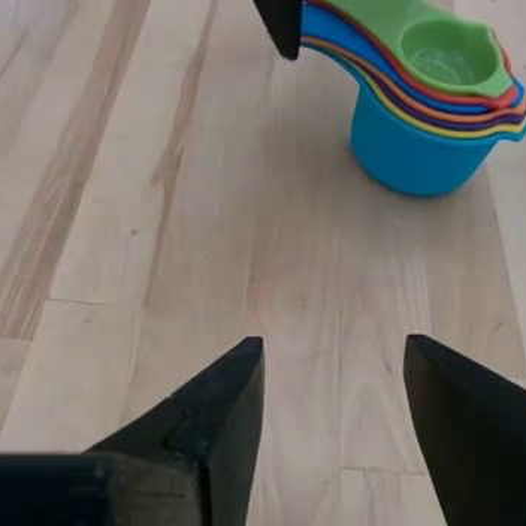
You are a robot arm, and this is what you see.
Across and up/down, how far is the light blue cup @ <419, 163> from where the TCP is pointing in cm? Leave out the unit. Use signs: + is right and up. Answer: 6.0, 1.9
how far forward along the gripper's pointing direction is the light blue cup @ <419, 163> relative to the finger tips
Report lengths in cm. Leave out the unit. Answer: 16.8
